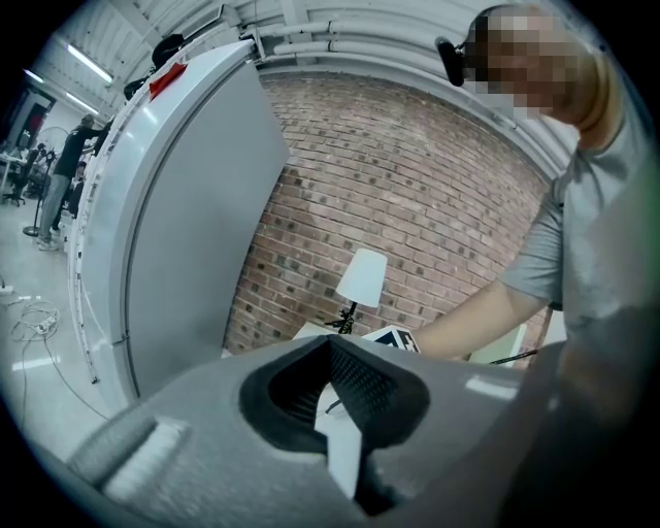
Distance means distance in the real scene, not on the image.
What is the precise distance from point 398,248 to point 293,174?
0.66 m

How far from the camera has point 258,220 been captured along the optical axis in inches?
26.84

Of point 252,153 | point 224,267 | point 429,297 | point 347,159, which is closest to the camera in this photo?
point 252,153

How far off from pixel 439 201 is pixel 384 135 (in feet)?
1.62

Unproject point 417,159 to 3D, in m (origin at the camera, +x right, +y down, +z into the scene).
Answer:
(0.481, -0.570, 0.706)

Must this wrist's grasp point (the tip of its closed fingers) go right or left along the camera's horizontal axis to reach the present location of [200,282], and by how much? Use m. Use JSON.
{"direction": "left", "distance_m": 0.460}

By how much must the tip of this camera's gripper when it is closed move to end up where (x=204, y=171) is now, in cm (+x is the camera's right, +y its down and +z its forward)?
(-35.1, -30.0, 21.1)

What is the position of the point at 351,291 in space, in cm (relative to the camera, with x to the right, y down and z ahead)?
(6.8, 9.6, 50.0)

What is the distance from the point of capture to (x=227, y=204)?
0.46 m

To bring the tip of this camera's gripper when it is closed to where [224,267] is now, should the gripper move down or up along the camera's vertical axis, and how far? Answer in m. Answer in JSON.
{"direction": "up", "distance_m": 0.030}

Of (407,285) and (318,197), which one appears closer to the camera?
(407,285)

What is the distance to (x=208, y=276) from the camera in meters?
0.48

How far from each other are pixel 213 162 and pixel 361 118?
0.90 m

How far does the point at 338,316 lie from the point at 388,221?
1.672 feet

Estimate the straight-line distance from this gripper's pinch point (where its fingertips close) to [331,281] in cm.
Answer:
61.1

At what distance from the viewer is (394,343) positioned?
206mm

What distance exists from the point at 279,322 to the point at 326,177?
2.539ft

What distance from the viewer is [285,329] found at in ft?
2.40

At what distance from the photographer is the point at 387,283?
0.69 m

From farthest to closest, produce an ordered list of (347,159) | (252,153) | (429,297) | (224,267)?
(347,159), (429,297), (224,267), (252,153)

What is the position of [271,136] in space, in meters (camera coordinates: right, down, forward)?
(-0.234, -0.502, 0.502)

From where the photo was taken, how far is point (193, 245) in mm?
380

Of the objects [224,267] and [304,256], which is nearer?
[224,267]

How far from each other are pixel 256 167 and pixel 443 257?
0.93m

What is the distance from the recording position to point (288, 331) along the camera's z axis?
0.73 metres

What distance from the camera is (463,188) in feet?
2.22
